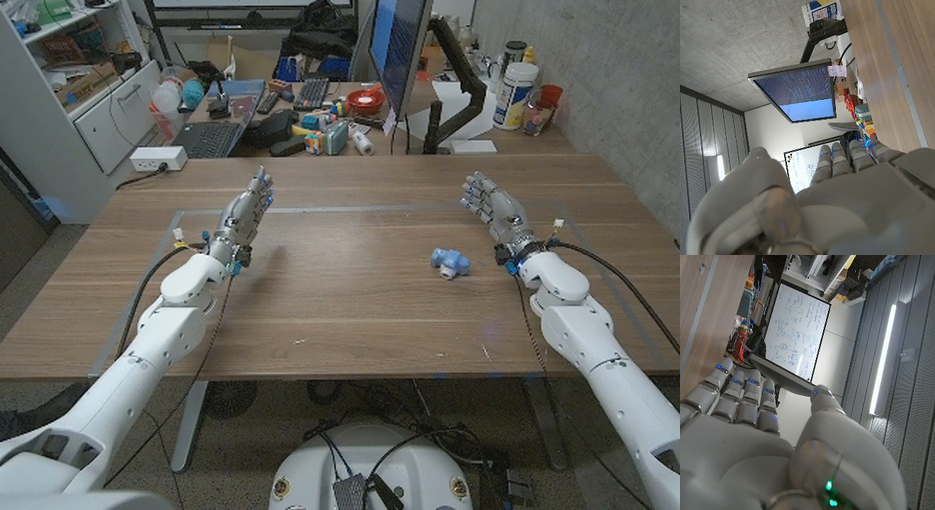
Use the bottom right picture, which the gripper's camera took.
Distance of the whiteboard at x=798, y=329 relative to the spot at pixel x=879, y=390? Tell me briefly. About 3.6 feet.
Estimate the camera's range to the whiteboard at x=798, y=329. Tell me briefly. Estimated at 6.3 feet.
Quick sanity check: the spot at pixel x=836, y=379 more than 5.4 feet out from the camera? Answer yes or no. yes
